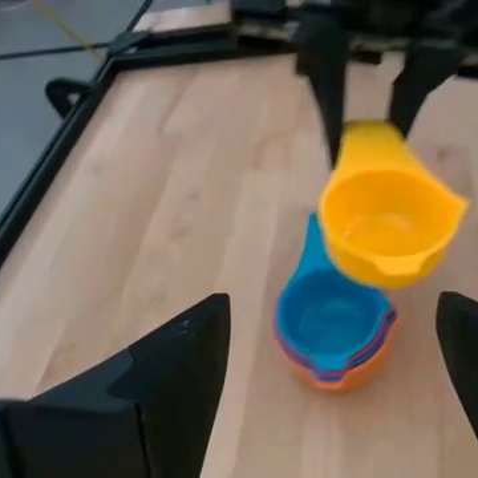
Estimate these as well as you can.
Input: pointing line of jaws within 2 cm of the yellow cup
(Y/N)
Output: N
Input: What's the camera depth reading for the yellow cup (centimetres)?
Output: The camera is 22.9 cm from the yellow cup.
